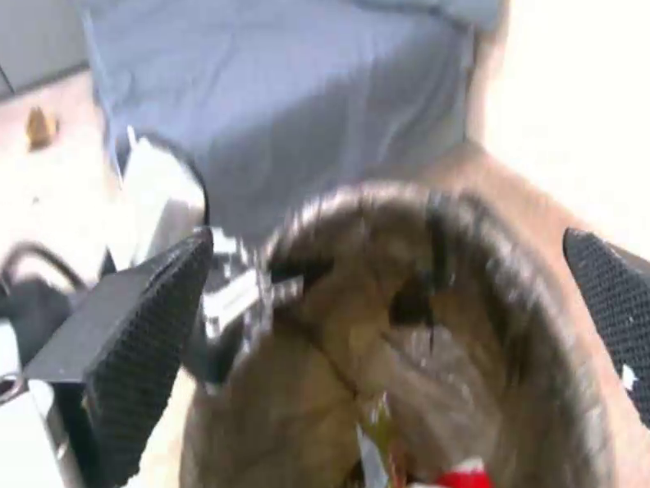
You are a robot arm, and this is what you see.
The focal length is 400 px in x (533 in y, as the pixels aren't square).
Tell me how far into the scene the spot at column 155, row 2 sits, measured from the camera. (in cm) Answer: 118.2 centimeters.
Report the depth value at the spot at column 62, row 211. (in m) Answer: 1.197 meters.
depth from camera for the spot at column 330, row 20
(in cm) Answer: 90.8 centimeters.
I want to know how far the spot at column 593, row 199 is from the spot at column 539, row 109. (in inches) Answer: 7.2 inches.
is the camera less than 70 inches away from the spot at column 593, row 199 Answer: Yes.
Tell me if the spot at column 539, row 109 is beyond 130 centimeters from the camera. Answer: No.
